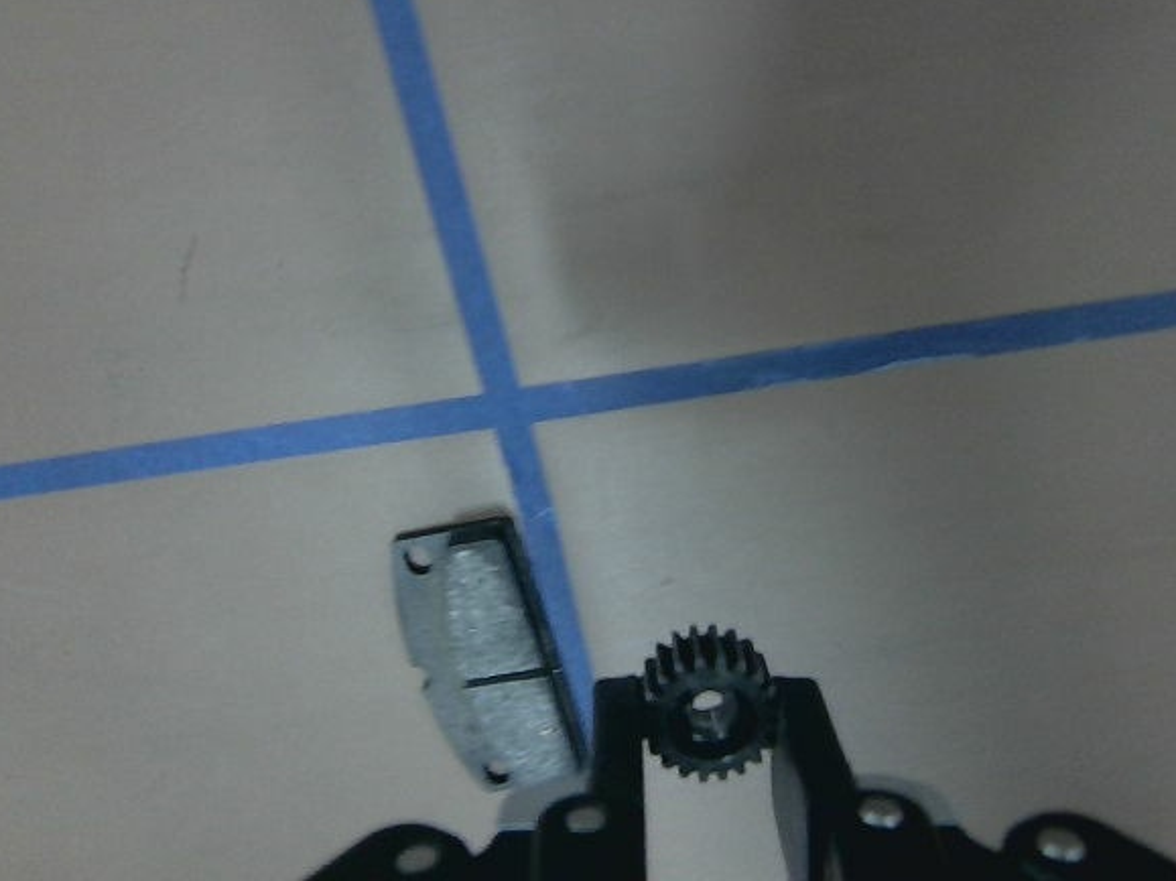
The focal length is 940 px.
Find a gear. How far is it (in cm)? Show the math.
Pixel: (697, 713)
Endpoints: (706, 631), (715, 773)
Size in the image = sqrt((715 - 706)**2 + (773 - 631)**2) = 142 px
Physical size ~ 2.2 cm
Distance from the camera = focal length * physical size / size in the image = 940 * 2.2 / 142 = 14.6 cm
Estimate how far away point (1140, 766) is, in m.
0.281
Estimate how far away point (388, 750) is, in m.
0.287
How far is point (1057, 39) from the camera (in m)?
0.212
